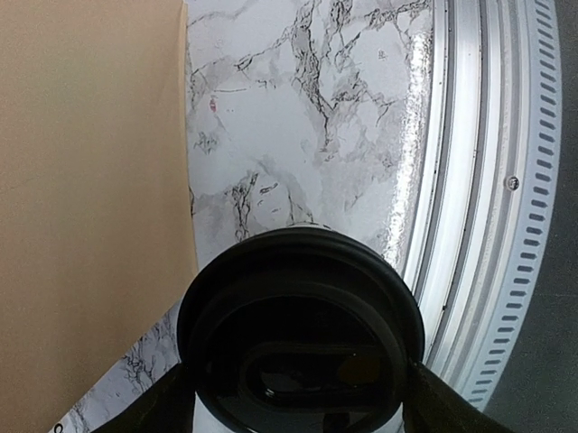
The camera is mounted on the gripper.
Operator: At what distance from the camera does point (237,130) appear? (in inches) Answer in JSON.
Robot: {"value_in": 7.7}
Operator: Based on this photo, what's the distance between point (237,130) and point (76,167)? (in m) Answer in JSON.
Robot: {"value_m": 0.120}
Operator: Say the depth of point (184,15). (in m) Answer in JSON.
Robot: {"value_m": 0.180}
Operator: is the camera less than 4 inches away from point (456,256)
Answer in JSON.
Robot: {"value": false}
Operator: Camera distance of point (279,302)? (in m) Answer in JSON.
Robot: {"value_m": 0.086}
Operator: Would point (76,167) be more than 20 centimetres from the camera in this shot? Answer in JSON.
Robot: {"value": false}
